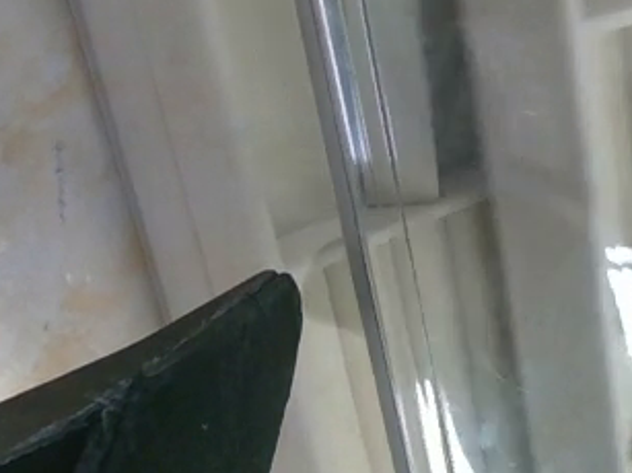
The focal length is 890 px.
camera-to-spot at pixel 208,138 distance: 17.4 centimeters
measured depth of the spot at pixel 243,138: 16.5 centimeters
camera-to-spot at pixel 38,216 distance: 21.9 centimeters
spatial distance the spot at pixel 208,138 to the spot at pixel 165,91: 1.7 centimeters
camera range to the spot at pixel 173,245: 21.6 centimeters
